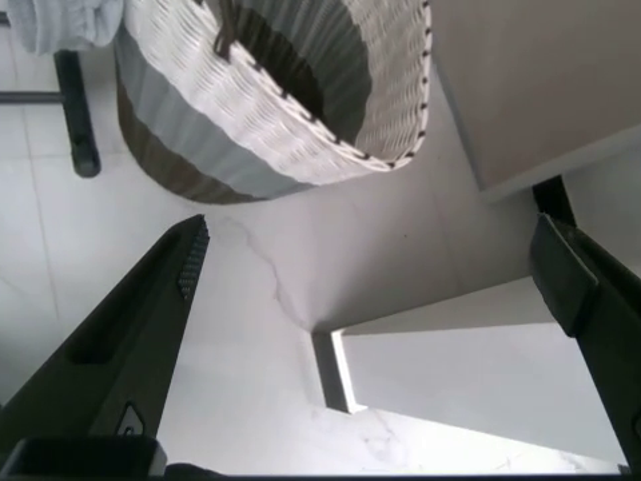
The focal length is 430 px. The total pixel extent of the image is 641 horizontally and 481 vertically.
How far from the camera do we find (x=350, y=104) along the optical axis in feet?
2.301

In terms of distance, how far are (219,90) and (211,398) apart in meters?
0.533

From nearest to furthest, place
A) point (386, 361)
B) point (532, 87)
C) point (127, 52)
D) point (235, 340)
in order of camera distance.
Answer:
point (127, 52) → point (386, 361) → point (235, 340) → point (532, 87)

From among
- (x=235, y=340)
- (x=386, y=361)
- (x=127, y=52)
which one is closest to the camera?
(x=127, y=52)

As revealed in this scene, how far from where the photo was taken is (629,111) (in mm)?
842

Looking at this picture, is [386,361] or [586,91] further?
[586,91]

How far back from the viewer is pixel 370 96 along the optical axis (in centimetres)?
64.4

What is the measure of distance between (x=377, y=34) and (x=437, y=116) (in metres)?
0.554

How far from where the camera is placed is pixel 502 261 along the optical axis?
113.7cm

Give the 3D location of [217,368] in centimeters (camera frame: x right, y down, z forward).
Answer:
(-18.3, 22.5, 77.3)

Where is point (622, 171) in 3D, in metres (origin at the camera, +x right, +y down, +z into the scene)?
(0.731, -0.167, 1.008)

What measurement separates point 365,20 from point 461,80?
569mm

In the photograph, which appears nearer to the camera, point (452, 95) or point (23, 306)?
point (23, 306)

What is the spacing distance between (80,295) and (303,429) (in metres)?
0.457

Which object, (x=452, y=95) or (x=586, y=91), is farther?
(x=452, y=95)

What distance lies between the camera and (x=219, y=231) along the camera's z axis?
823 mm

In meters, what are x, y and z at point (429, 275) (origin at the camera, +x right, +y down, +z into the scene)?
(0.260, 0.083, 1.022)

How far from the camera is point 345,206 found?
95.3 cm

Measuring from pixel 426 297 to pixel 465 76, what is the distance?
582 millimetres

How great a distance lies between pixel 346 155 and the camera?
1.479 feet

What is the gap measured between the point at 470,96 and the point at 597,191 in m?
0.406

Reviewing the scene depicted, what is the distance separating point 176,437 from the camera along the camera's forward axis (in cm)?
72.6

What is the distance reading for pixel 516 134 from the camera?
1038 millimetres
